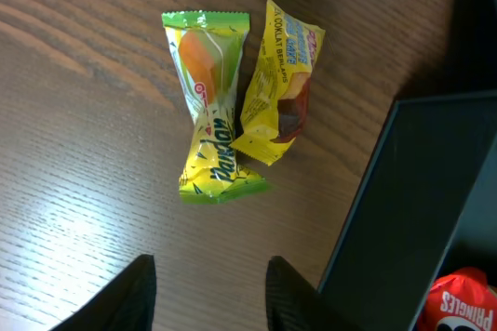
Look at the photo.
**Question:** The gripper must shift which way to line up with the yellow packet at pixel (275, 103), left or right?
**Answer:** right

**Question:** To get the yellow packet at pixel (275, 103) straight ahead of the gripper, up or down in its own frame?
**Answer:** up

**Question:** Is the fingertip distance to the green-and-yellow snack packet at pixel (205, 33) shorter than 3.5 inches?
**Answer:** no

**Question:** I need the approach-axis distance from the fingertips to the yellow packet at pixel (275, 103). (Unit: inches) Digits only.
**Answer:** 4.7

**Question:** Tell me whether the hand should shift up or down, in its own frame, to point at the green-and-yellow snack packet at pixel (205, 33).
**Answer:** up

